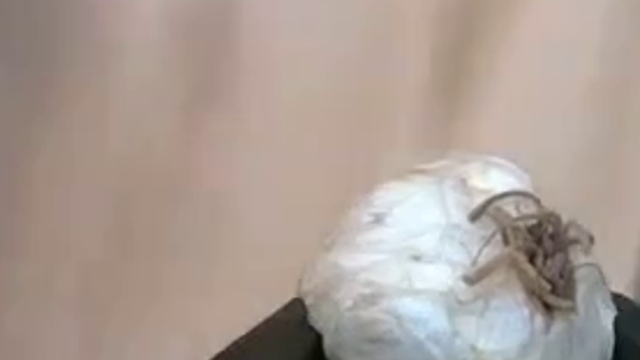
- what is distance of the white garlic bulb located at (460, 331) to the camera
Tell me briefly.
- Measured from the camera, the white garlic bulb located at (460, 331) is 83 mm away.
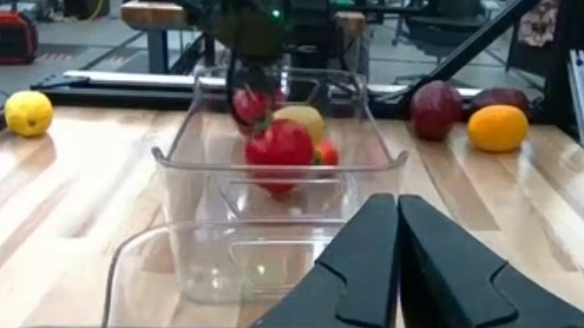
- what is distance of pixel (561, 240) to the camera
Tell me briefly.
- Measured from the camera, pixel (561, 240) is 461 mm away.
